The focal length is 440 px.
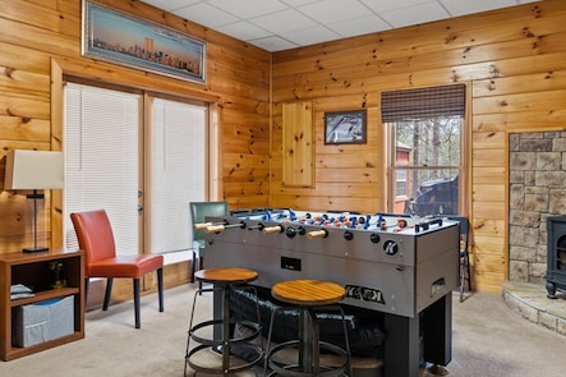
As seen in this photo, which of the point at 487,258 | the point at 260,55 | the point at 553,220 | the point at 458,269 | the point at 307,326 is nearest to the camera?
the point at 307,326

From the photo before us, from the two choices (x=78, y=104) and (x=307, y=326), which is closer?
(x=307, y=326)

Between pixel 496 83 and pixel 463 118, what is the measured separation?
47cm

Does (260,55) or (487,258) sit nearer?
(487,258)

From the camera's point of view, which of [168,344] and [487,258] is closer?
[168,344]

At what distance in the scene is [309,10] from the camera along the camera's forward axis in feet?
15.2

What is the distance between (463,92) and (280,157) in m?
2.49

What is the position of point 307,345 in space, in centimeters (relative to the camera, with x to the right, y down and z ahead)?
(13, 85, 244)

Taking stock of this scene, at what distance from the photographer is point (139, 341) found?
3.35 meters

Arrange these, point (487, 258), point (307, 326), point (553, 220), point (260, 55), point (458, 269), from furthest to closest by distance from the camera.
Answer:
point (260, 55) → point (487, 258) → point (553, 220) → point (458, 269) → point (307, 326)

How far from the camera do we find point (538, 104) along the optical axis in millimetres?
4383

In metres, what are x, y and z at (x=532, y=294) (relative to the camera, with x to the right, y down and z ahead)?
(2.25, 0.95, 4.07)

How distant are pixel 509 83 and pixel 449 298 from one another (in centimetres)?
272

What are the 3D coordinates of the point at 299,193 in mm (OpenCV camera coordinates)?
(223, 64, 6020)

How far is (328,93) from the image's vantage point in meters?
5.75

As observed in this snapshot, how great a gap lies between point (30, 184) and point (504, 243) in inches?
173

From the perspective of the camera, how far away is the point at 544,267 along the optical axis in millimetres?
4381

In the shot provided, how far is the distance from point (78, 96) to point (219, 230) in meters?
2.15

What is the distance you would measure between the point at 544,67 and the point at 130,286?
463 cm

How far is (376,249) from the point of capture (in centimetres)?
241

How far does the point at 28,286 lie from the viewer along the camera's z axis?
351 cm

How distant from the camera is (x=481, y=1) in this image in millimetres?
4357

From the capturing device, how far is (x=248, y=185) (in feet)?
19.2
